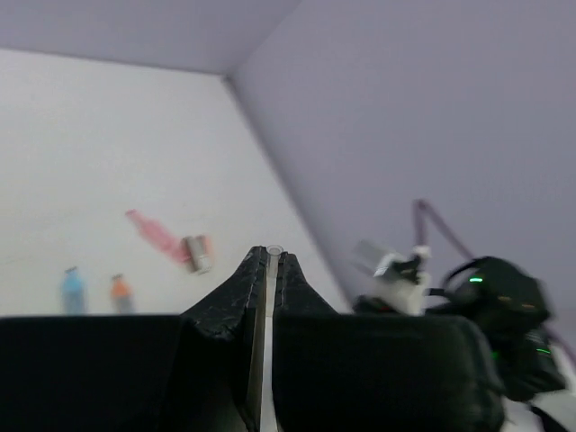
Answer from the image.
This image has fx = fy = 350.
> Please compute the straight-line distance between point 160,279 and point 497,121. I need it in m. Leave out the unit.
0.63
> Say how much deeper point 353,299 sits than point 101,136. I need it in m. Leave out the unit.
0.30
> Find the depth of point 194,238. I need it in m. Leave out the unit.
0.60
